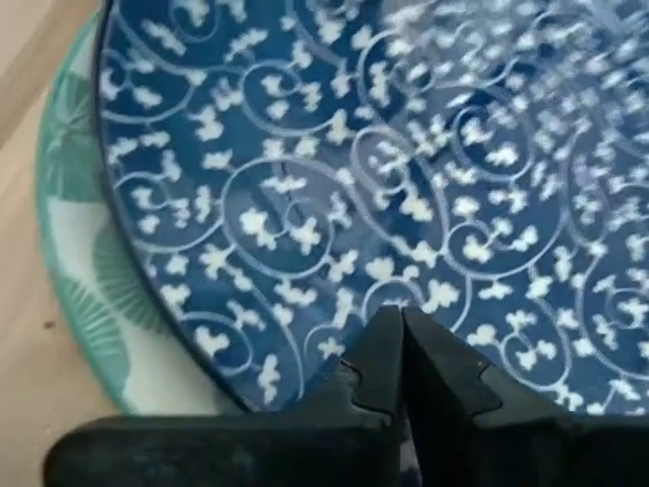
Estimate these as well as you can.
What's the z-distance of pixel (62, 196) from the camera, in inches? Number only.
4
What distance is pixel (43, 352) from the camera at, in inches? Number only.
4
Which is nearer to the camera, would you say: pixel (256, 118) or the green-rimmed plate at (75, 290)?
green-rimmed plate at (75, 290)
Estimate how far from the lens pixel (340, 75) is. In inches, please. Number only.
5
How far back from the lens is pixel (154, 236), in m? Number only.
0.10
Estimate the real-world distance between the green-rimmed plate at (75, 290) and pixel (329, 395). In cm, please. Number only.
6
